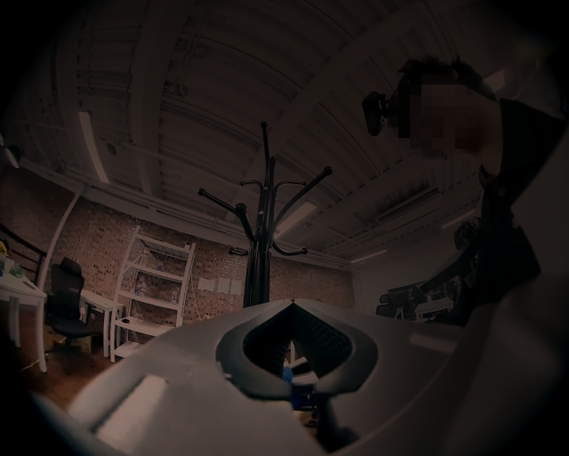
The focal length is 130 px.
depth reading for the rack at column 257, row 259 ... 1 foot
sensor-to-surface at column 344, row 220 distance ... 10 feet
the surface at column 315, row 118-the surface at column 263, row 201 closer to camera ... the surface at column 263, row 201
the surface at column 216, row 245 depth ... 9 feet
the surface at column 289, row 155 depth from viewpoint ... 6 feet
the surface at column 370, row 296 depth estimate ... 13 feet
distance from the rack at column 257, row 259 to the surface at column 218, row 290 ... 9 feet
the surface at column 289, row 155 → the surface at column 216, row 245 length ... 7 feet
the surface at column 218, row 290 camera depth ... 8 feet
